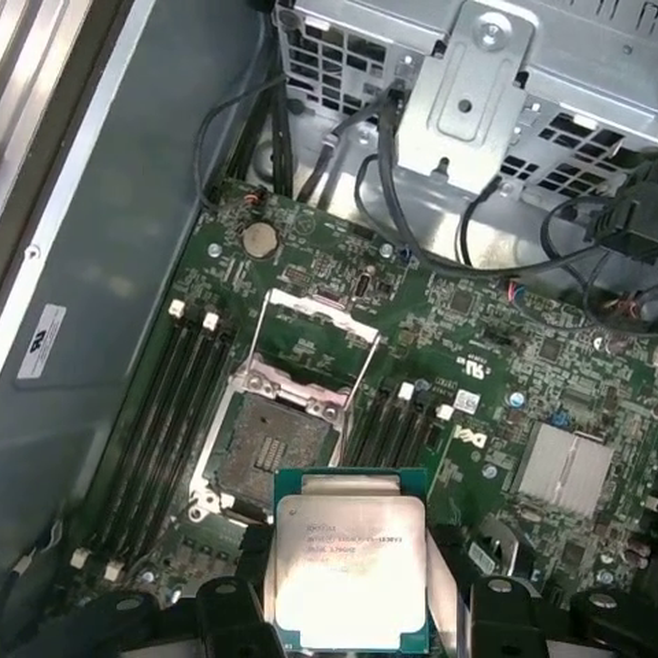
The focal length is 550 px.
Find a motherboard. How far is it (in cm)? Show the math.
Location: (305, 346)
Endpoints: (133, 380), (646, 560)
Span in pixels = sqrt((646 - 133)**2 + (560 - 380)**2) = 544 px
Actual span ~ 30.9 cm
Distance = focal length * actual span / span in pixels = 550 * 30.9 / 544 = 31.2 cm
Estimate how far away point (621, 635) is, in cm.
9.6
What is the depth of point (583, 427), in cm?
31.3
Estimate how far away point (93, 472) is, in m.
0.313
